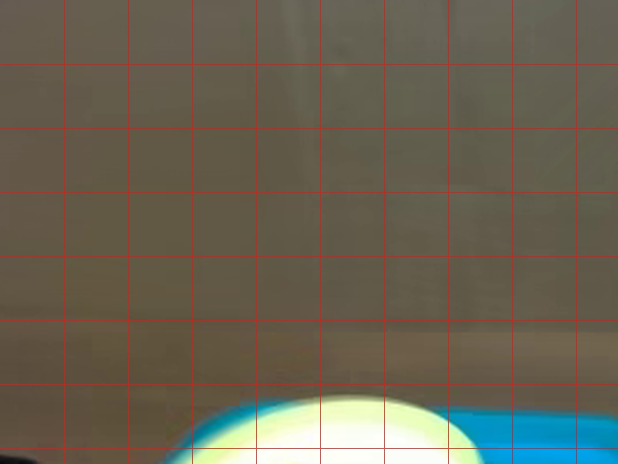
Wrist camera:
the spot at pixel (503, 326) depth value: 63.1 cm
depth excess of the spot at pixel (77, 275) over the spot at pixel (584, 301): 22.6 cm
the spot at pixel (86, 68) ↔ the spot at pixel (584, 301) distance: 50.6 cm
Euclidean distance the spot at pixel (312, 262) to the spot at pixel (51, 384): 25.3 cm
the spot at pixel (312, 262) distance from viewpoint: 70.3 cm
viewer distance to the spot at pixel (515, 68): 57.9 cm
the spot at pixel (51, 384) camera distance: 66.4 cm
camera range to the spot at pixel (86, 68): 74.7 cm
